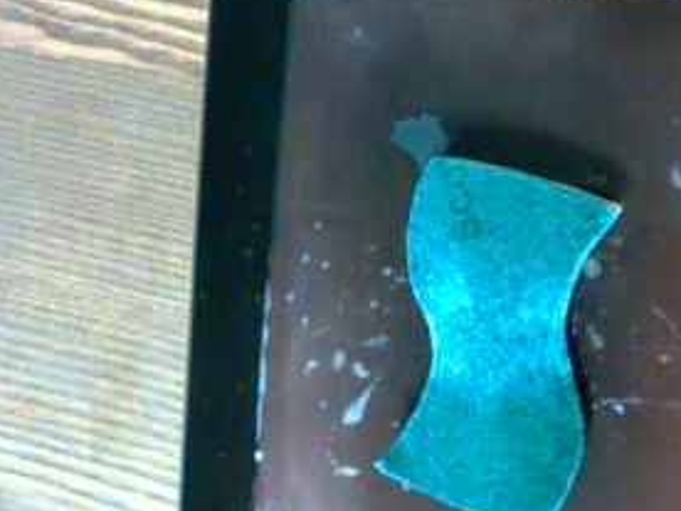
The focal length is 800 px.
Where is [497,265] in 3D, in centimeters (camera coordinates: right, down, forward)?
(5.1, 0.3, 26.0)

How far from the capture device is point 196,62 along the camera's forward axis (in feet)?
1.111

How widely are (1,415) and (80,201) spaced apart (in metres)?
0.099

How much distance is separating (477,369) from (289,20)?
152 millimetres

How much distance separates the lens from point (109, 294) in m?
0.354

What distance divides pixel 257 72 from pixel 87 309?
125mm

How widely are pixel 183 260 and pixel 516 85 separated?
0.490 ft

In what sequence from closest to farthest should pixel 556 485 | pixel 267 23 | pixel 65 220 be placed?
pixel 556 485, pixel 267 23, pixel 65 220

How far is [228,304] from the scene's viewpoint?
1.004 ft

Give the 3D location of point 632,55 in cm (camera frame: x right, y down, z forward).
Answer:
(10.3, -7.1, 27.4)

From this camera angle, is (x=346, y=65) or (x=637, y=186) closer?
(x=637, y=186)

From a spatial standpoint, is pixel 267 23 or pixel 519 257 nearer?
pixel 519 257

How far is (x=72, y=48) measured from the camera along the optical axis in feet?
1.177

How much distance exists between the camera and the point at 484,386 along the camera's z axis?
0.264 metres

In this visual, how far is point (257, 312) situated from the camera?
1.057 feet

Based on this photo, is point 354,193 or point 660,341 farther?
point 354,193

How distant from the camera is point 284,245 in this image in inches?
12.71

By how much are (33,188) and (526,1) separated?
21.6cm

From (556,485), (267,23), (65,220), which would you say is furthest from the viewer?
(65,220)

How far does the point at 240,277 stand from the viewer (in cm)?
31.2

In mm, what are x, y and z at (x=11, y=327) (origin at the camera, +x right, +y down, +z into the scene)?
(-135, 31, 371)

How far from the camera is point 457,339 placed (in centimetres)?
26.7

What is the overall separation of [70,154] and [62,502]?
0.477 feet
